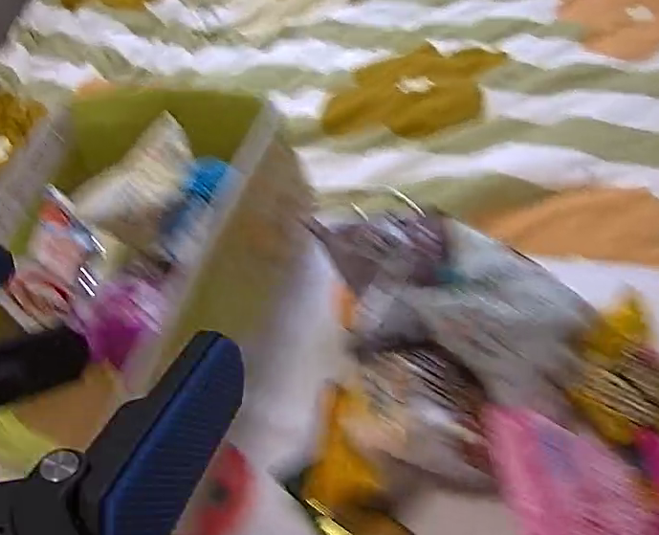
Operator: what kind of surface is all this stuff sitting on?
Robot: a striped, flower-patterned fabric
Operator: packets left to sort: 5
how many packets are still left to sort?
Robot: There are 5 packets left to sort.
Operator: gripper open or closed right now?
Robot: The gripper is open.
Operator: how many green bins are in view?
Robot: one
Operator: Which one is closer to the lens, point (x=75, y=24) or the spot seen at (x=580, y=516), in this image?
Robot: The spot seen at (x=580, y=516).
Operator: Tell me the distance between the camera and point (x=204, y=363). (Unit: millimeters)
Robot: 111 millimeters.
